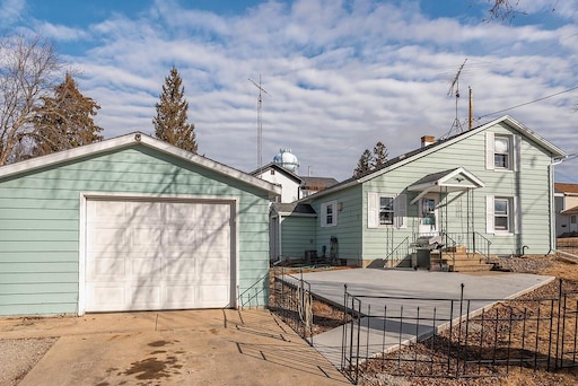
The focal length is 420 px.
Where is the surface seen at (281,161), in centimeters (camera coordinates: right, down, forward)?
(-79, -319, 4311)

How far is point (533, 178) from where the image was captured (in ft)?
57.1

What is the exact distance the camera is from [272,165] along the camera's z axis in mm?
32862

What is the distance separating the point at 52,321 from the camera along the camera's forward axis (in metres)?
7.18

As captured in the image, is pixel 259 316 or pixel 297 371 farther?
pixel 259 316

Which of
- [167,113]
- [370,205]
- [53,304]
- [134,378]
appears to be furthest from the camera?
[167,113]

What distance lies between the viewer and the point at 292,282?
11686 mm

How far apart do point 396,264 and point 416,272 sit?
2181mm

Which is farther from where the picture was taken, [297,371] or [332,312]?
[332,312]

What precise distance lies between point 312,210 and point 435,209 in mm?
6194

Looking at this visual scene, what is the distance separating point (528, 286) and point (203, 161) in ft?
26.2

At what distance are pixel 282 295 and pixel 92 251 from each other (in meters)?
4.04

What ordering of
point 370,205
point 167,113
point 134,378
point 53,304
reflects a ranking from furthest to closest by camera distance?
point 167,113 → point 370,205 → point 53,304 → point 134,378

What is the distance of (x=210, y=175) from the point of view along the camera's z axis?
334 inches

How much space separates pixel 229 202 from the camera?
28.3 ft

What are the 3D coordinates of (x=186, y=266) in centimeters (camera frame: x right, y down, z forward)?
(-206, 149, 827)

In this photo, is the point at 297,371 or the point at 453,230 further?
the point at 453,230

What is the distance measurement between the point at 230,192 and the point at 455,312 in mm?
4779

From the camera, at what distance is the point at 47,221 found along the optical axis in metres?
7.54

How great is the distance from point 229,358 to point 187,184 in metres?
4.06

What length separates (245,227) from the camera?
8566 mm

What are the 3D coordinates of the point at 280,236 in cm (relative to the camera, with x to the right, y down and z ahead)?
(-42, 208, 1988)

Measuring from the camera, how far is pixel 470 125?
22.5m
